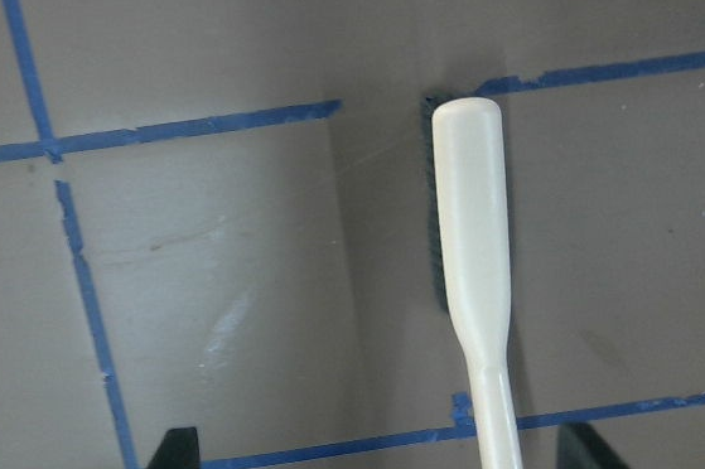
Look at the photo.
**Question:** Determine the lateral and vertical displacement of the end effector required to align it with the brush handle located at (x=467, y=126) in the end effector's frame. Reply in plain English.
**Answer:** It needs 7cm to the right and 10cm up.

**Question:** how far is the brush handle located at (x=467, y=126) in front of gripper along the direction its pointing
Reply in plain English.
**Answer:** Around 20cm forward.

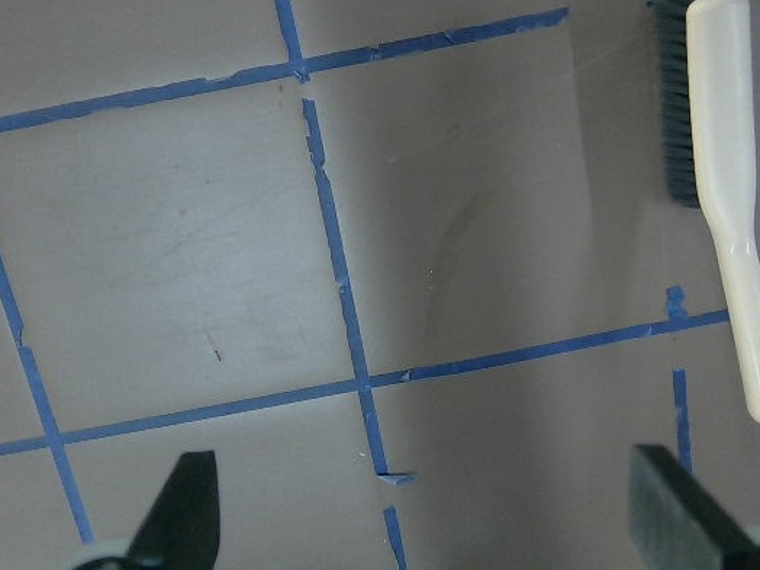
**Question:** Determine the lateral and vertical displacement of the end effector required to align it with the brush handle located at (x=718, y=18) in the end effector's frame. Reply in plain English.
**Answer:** It needs 20cm to the right and 16cm up.

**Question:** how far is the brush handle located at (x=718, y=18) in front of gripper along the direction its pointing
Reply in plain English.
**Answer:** Around 27cm forward.

